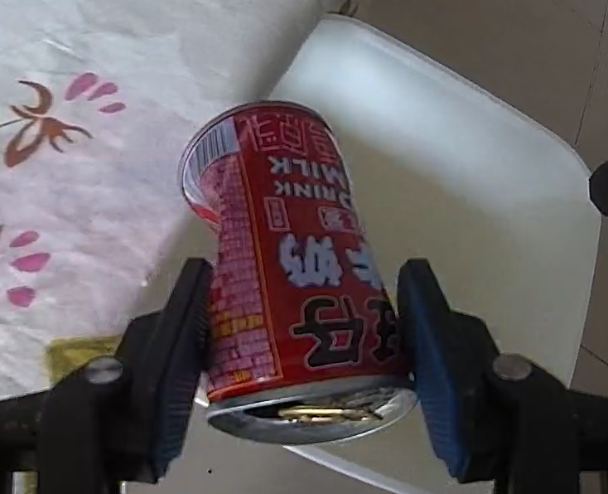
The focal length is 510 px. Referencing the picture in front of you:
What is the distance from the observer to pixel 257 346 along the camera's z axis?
0.314 feet

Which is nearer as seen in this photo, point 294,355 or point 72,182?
point 294,355

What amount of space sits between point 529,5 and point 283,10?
73.0 cm

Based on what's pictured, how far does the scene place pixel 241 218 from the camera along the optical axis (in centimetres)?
11.3

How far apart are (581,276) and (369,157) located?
178mm

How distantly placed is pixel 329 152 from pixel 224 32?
0.328 ft

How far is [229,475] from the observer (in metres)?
0.424

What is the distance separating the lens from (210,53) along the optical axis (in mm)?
190

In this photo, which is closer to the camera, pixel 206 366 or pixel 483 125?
pixel 206 366

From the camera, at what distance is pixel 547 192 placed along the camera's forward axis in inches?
11.93

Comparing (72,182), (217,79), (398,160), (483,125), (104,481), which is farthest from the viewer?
(398,160)

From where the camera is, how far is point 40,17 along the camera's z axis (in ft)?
0.585

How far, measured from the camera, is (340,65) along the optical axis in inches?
11.84

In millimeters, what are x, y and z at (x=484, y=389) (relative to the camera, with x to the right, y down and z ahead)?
(29, 25, 79)

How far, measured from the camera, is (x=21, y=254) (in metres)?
0.147

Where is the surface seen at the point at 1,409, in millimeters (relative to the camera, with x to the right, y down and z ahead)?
(-53, 31, 76)

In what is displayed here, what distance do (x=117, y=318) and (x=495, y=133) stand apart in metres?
0.244

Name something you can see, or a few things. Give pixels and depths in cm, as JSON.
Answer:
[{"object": "red milk-drink can", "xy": [299, 263], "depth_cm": 10.3}]
